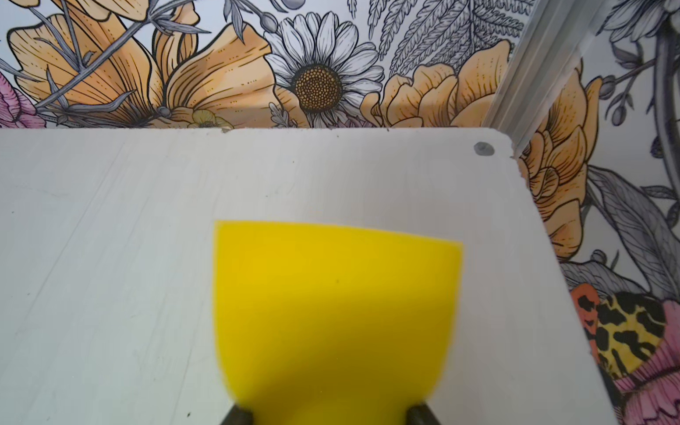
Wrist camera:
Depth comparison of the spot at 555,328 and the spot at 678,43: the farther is the spot at 678,43.
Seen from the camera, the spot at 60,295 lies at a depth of 14.4 centimetres.
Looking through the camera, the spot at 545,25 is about 26.2 centimetres away.
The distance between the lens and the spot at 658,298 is 19.7 centimetres.
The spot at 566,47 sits 26.2 centimetres from the camera.
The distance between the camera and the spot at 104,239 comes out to 16.2 centimetres.
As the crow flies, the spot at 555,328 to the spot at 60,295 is 24.1 centimetres.
